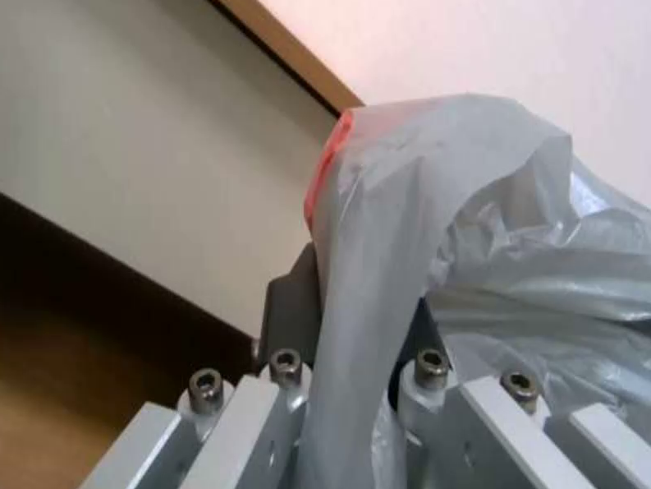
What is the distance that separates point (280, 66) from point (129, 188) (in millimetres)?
111

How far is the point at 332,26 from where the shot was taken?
56.4cm

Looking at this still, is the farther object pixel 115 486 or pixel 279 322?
pixel 279 322

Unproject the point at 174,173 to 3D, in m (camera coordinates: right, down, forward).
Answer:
(-0.097, -0.034, 0.254)

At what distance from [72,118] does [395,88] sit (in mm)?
477

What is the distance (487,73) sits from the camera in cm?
64.2

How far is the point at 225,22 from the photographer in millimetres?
231

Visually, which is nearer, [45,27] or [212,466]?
[212,466]

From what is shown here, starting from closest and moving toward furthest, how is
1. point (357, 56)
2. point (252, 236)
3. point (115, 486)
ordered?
point (115, 486), point (252, 236), point (357, 56)

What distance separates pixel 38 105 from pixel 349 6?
0.432m

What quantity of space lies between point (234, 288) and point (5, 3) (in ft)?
0.593

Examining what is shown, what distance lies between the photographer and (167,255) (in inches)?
10.71

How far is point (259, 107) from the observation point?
0.254 meters

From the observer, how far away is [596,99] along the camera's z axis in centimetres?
70.3

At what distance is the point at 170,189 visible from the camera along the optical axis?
0.258 meters

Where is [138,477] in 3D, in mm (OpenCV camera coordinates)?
(-35, 32, 71)

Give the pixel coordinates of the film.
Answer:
(364, 312)

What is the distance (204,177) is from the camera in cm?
26.1
